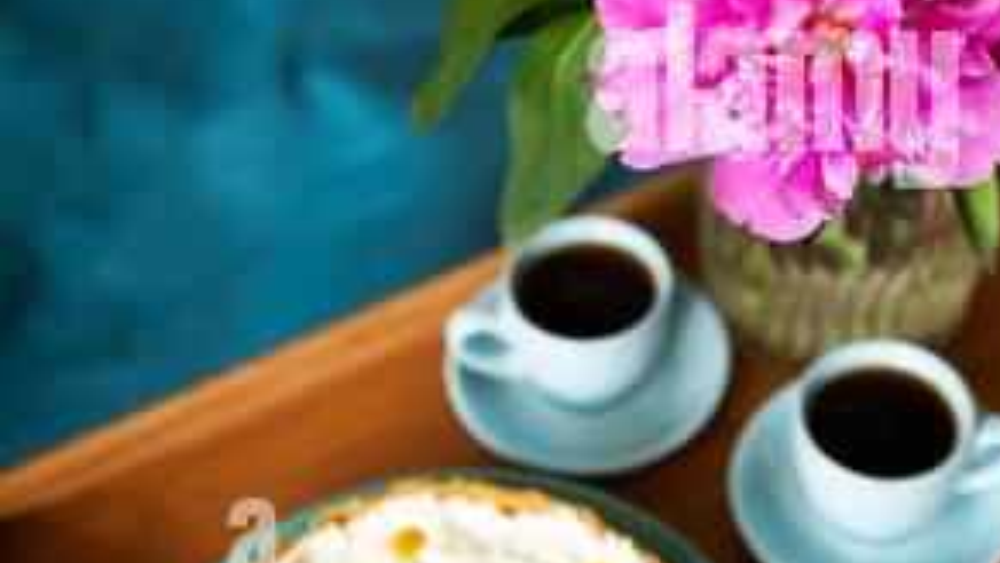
[request] For my lab report, what is the width of the green leaf at [551, 125]?
[reply] That'd be about 0.04 m.
[request] Find the distance between the pink peony flower at [802, 1] and the camera.
[reply] I'd estimate 0.91 m.
[request] Depth estimate for the cheesecake, please.
[reply] 1.12 m.
[request] Estimate the camera's range to the blue saucer at [847, 557].
[reply] It's about 1.18 m away.
